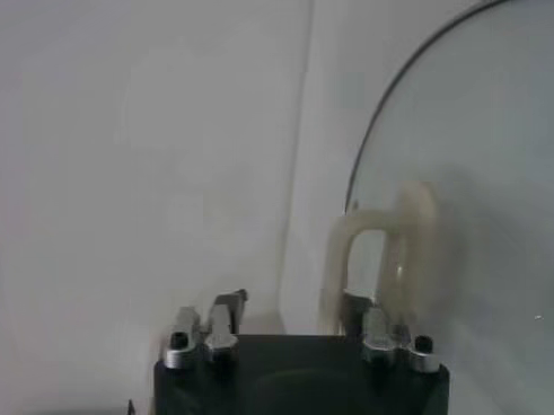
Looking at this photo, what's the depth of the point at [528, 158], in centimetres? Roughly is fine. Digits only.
15
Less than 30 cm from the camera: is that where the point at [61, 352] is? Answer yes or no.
No.
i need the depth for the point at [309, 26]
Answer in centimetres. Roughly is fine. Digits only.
45
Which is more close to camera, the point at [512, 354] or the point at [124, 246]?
point at [512, 354]
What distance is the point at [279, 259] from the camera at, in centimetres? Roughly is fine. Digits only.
58
